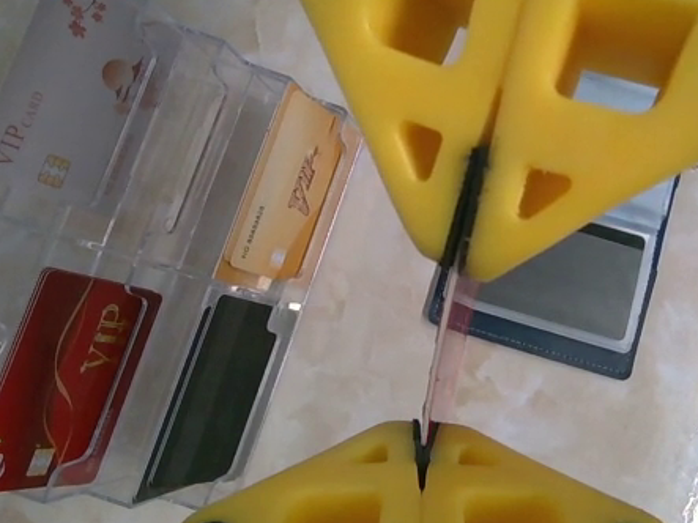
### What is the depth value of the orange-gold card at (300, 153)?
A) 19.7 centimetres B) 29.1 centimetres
B) 29.1 centimetres

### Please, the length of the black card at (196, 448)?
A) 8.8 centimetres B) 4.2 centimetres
A) 8.8 centimetres

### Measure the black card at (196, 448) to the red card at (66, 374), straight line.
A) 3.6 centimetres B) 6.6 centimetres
B) 6.6 centimetres

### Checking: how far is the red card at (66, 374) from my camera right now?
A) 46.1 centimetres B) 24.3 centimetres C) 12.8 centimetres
B) 24.3 centimetres

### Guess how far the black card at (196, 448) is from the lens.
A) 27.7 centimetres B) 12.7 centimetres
A) 27.7 centimetres

